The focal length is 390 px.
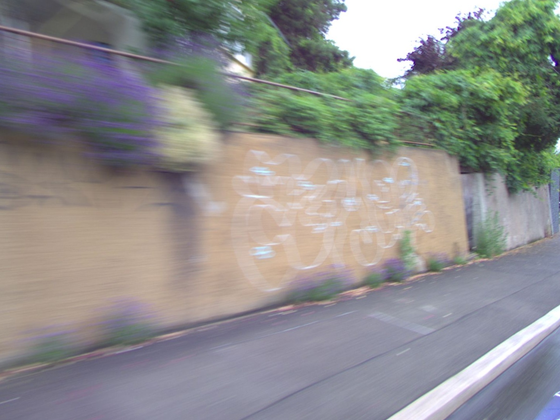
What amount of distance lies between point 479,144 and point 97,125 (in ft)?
30.8

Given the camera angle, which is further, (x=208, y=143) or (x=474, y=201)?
(x=474, y=201)

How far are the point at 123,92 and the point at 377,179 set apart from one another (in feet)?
15.2

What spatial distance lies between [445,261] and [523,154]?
20.4 feet

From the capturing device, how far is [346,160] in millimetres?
6208

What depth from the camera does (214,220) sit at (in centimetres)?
438

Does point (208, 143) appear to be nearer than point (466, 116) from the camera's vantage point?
Yes

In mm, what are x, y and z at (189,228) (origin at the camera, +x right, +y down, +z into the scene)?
(-984, 194, 4152)

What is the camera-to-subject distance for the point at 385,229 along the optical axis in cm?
688

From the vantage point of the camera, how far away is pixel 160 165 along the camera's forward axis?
3855 millimetres

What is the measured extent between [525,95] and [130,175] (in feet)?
31.8

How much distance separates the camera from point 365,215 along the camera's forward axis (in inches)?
255

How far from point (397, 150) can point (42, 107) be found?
235 inches

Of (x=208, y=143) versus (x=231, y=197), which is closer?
(x=208, y=143)

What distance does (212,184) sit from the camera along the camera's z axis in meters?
4.36

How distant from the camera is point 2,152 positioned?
2949 millimetres

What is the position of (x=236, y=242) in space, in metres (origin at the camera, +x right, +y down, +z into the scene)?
(-0.52, 0.37, 4.60)

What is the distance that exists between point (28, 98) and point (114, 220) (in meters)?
1.21

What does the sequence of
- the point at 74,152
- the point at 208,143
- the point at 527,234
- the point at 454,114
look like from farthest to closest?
the point at 527,234 > the point at 454,114 > the point at 208,143 > the point at 74,152

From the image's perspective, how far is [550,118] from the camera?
34.5 ft

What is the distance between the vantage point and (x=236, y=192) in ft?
15.2

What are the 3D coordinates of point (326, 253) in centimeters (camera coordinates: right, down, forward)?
(66, 60, 571)

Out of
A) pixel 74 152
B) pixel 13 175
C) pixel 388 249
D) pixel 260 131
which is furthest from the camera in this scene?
pixel 388 249
